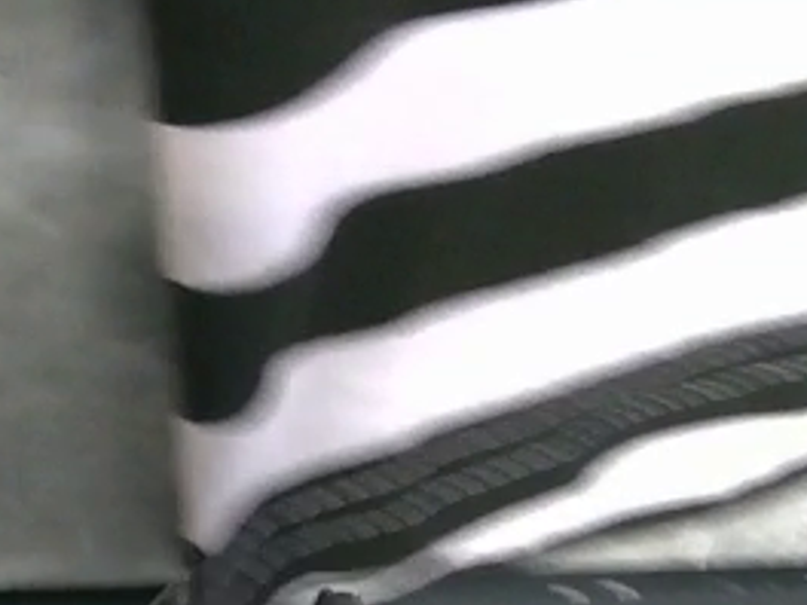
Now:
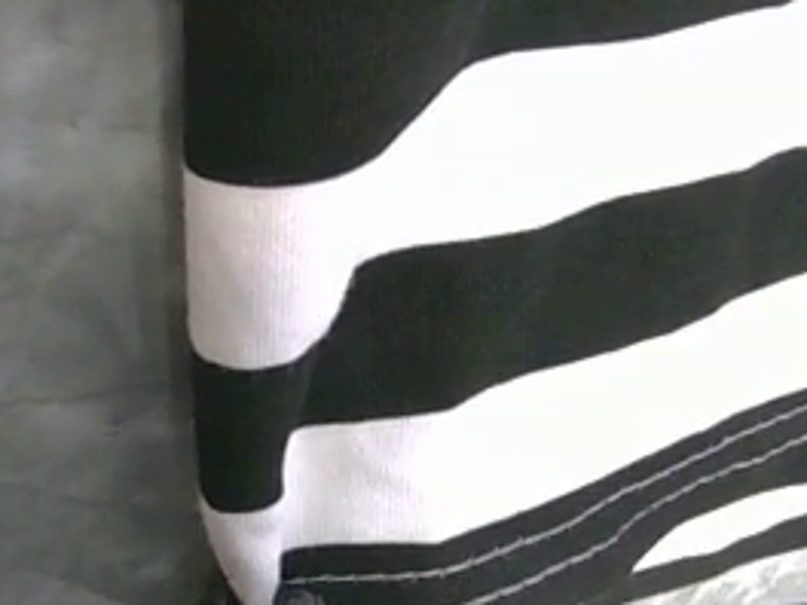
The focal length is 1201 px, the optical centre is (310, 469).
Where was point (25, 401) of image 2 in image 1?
[93, 337]
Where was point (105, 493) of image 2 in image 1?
[165, 419]
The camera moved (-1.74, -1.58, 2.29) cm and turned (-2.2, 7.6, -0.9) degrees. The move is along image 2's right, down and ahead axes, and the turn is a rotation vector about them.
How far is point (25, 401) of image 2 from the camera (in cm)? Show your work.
In image 1: (93, 337)
Lens distortion: small
Corrected for the turn = (93, 337) rotated by (2.2, -7.6, 0.9) degrees = (-76, 280)
Shift in y = 280 − 401 = -121 px
Pixels from centre = 280 − 469 = -189 px
Depth = (focal length × move down − pixels from centre × move ahead) / shift = (1201 × (-1.58) − (-189) × 2.29) / (-121) = (-1897.58 − (-432.81)) / (-121) = -1464.77 / (-121) = 12.1 cm
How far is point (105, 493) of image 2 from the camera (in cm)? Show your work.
In image 1: (165, 419)
Lens distortion: small
Corrected for the turn = (165, 419) rotated by (2.2, -7.6, 0.9) degrees = (0, 367)
Shift in y = 367 − 493 = -126 px
Pixels from centre = 367 − 469 = -102 px
Depth = (focal length × move down − pixels from centre × move ahead) / shift = (1201 × (-1.58) − (-102) × 2.29) / (-126) = (-1897.58 − (-233.58)) / (-126) = -1664 / (-126) = 13.2 cm
